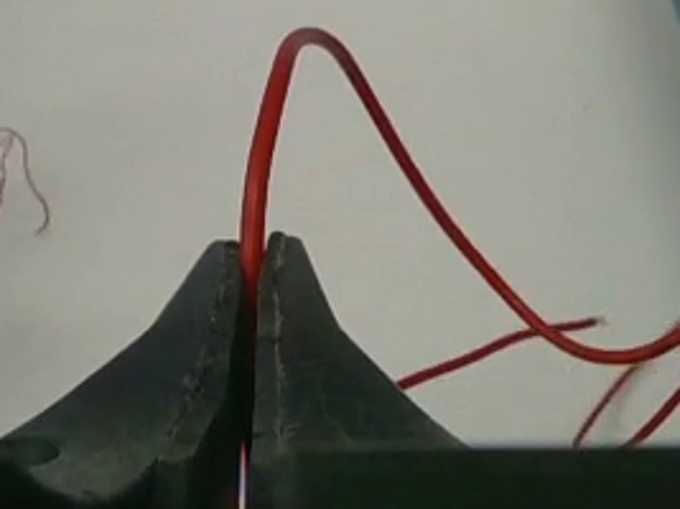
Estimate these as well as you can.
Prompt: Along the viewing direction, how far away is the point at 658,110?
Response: ~51.8 cm

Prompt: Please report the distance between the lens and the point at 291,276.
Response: ~12.6 cm

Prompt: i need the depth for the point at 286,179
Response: ~59.6 cm

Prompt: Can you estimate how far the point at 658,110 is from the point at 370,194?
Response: ~15.8 cm

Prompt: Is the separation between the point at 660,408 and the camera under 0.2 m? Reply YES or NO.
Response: NO

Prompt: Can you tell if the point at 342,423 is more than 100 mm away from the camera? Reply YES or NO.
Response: NO

